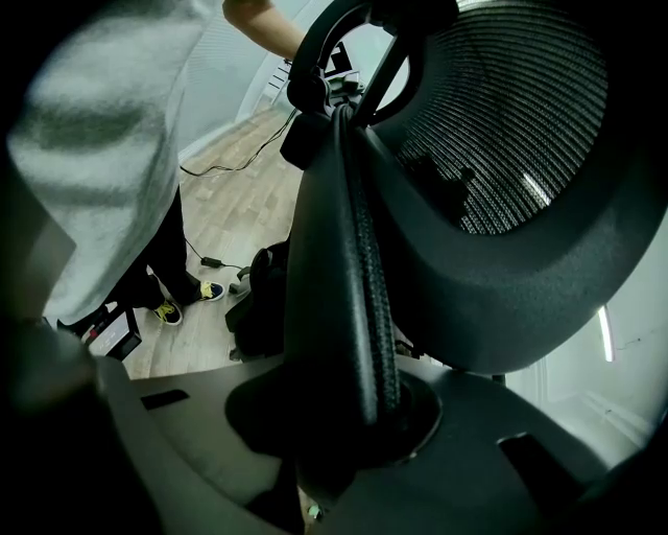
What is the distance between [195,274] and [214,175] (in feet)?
2.78

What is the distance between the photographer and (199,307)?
2.310 feet

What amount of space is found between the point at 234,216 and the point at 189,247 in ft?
1.27

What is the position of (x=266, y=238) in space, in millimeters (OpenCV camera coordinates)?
(-518, -218, 1138)

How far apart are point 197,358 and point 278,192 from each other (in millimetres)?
1428

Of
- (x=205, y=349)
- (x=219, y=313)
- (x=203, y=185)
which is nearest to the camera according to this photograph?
(x=205, y=349)

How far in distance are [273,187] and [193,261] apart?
0.98 metres

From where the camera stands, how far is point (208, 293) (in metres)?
0.71

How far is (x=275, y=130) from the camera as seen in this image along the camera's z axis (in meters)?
1.73

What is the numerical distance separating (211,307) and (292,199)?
1.19 m

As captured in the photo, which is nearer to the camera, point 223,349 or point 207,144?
point 223,349

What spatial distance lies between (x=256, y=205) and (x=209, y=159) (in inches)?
25.17

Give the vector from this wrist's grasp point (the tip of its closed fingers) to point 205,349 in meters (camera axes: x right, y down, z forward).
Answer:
(-0.678, 0.381, 0.534)

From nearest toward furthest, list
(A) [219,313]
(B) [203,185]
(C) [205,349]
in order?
(C) [205,349] < (A) [219,313] < (B) [203,185]

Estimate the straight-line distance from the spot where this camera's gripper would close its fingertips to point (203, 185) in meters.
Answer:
1.44

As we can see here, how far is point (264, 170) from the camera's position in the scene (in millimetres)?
1360

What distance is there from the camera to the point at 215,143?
1065mm

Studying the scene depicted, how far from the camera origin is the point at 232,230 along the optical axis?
97.7 cm

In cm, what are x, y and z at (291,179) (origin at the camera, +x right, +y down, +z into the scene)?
(-47.1, -96.4, 156.7)

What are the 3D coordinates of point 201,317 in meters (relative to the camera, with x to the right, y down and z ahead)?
(-0.726, 0.272, 0.694)

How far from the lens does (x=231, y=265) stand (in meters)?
0.91

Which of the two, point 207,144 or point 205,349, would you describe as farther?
point 207,144

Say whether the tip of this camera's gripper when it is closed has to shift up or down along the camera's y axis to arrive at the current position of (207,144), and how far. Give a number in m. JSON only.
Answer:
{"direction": "up", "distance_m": 1.198}

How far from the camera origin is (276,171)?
1.45 meters

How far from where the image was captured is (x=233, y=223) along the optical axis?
99.7 cm
